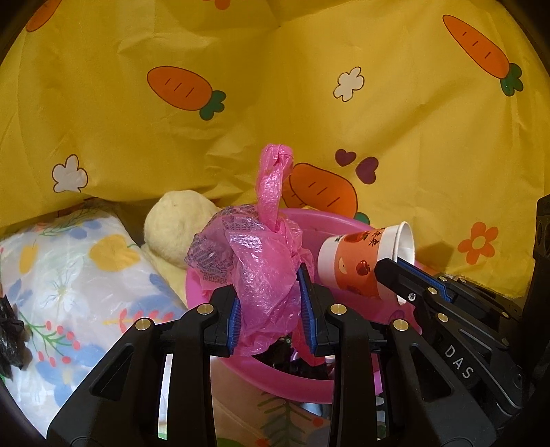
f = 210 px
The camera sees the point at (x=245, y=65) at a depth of 33.9 centimeters.
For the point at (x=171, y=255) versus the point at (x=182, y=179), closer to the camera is the point at (x=171, y=255).
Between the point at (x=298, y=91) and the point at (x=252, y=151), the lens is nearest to the point at (x=298, y=91).
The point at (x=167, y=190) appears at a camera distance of 37.5 centimeters.
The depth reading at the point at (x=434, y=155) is 24.8 centimeters.
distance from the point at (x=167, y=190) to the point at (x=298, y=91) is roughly 31.9 centimeters
